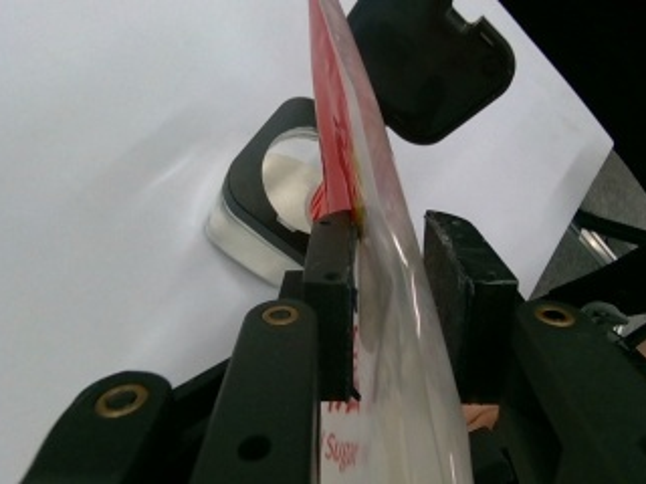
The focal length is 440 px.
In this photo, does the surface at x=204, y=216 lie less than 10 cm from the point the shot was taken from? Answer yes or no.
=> no
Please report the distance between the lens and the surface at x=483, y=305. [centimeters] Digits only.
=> 7.8
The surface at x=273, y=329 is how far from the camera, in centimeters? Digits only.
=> 7.2
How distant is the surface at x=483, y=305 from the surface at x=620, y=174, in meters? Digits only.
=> 1.731
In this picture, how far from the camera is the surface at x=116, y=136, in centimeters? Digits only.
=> 26.2
